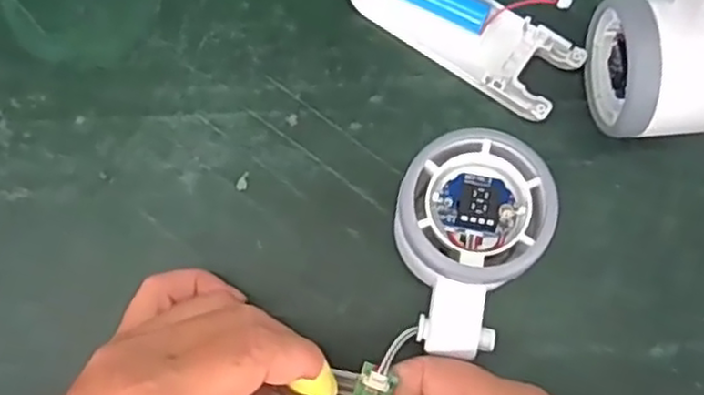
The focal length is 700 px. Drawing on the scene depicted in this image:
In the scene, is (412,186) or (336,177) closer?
(412,186)

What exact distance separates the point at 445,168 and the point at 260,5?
133 millimetres

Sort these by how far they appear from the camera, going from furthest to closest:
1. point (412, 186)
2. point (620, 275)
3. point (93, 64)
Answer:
1. point (93, 64)
2. point (620, 275)
3. point (412, 186)

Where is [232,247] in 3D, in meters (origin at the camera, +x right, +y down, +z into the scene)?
(-0.053, 0.022, 0.313)

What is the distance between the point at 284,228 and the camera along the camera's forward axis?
31.5 centimetres

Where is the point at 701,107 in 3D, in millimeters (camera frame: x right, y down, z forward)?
(141, -36, 281)

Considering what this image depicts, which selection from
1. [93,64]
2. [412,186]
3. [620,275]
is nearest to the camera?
[412,186]

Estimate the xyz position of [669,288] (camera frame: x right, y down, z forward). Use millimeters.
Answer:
(137, 40, 301)

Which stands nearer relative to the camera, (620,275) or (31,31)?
(620,275)

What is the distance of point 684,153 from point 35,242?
295mm

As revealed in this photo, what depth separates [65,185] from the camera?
32.1 centimetres

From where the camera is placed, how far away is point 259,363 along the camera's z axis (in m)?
0.233

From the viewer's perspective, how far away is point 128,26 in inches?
13.34

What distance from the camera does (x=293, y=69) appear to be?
1.086ft

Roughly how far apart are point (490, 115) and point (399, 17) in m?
0.062

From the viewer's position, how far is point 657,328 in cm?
29.7

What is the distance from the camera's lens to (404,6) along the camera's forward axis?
328mm

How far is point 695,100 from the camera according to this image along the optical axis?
0.911 feet

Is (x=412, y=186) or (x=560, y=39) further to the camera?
(x=560, y=39)

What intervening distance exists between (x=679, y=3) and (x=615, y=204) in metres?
0.090

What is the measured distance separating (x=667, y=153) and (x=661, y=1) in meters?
0.074

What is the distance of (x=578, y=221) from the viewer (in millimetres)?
313

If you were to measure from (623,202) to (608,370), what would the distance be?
7.5cm
